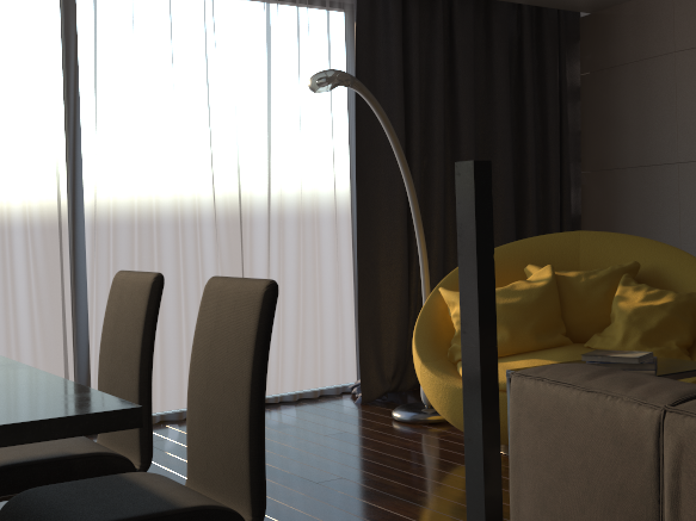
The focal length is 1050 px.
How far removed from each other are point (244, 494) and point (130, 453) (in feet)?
2.42

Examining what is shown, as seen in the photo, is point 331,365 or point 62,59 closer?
point 62,59

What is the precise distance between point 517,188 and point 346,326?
1.57 m

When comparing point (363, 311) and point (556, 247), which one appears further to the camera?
point (363, 311)

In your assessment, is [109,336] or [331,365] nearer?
[109,336]

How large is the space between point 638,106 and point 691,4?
2.54ft

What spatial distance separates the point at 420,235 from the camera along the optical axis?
18.6 ft

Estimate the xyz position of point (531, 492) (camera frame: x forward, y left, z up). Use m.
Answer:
(2.79, -0.49, -0.62)

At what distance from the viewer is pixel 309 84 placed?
453 centimetres

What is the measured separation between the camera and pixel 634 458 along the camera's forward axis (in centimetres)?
240

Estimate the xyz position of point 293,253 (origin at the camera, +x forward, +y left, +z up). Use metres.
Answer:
(6.42, 0.33, 0.04)

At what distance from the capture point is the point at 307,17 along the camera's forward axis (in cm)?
647

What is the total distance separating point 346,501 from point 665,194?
350 centimetres

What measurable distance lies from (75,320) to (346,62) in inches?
93.9

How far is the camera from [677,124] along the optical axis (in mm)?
6493

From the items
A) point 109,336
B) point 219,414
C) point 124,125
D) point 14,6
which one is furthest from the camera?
point 124,125

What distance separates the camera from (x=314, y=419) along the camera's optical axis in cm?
588

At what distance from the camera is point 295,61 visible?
21.0 feet

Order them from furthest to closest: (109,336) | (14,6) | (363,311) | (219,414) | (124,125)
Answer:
(363,311) → (124,125) → (14,6) → (109,336) → (219,414)

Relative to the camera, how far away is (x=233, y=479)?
8.06 feet

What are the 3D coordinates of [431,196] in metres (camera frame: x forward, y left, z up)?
(6.67, -0.53, 0.41)

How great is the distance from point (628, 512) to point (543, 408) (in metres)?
0.42

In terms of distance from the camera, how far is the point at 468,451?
130 inches
